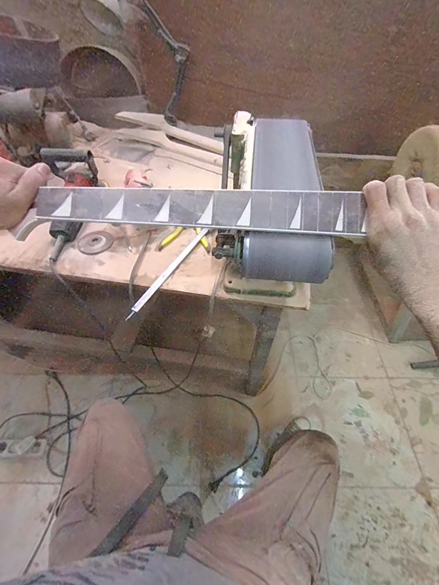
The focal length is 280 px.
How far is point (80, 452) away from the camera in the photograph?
61.9 centimetres

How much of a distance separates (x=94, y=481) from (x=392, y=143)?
1477mm

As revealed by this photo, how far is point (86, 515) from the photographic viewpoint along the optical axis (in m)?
0.503

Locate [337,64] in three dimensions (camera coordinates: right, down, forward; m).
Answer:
(0.407, -0.785, 0.978)

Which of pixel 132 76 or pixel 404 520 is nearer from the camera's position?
pixel 404 520

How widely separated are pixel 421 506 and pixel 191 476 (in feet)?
2.595

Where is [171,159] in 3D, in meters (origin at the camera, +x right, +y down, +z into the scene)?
(-0.171, -0.473, 1.009)

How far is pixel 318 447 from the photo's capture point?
0.621 m

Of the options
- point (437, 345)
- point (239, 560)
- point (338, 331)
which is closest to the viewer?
point (437, 345)

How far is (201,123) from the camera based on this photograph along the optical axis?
1.124 m

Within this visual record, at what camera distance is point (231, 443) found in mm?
1106

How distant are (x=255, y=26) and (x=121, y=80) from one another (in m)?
0.524

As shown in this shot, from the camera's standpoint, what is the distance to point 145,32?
0.933 m

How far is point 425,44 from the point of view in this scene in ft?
3.004

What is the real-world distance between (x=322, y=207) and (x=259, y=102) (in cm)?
92.8

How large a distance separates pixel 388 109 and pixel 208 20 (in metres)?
0.716

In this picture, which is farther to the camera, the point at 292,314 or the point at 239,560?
the point at 292,314

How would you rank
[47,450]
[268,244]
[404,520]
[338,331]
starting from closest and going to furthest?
[268,244] → [404,520] → [47,450] → [338,331]

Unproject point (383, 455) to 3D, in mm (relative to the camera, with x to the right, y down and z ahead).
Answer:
(613, 609, 1063)

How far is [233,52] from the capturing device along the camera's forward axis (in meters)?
0.963

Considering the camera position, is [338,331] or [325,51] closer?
[325,51]

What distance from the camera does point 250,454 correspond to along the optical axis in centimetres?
107.4

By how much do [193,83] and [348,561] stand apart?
1.684m
